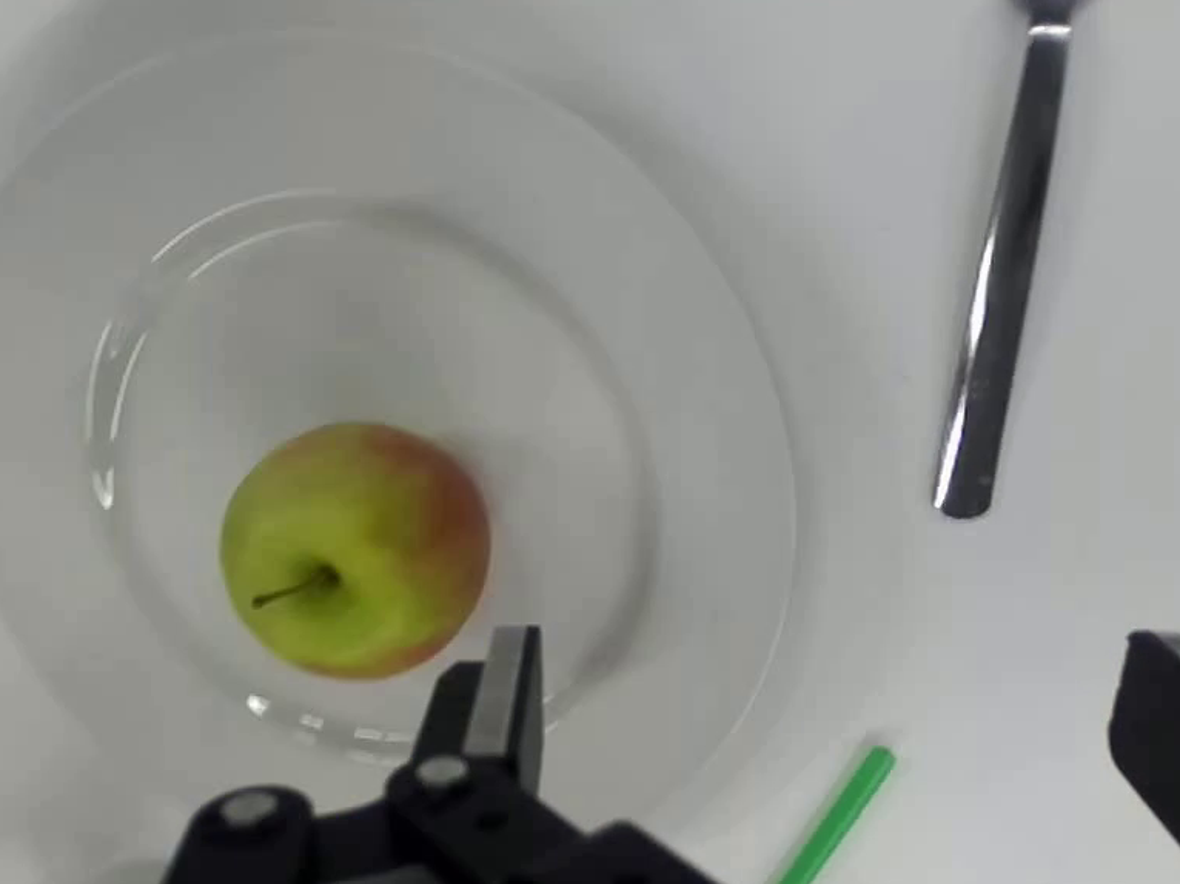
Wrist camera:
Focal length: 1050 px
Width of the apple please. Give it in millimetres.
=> It's about 73 millimeters across.
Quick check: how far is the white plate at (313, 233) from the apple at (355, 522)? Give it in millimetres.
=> Best guess: 83 millimeters.
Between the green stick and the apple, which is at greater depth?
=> The green stick is the farther one.
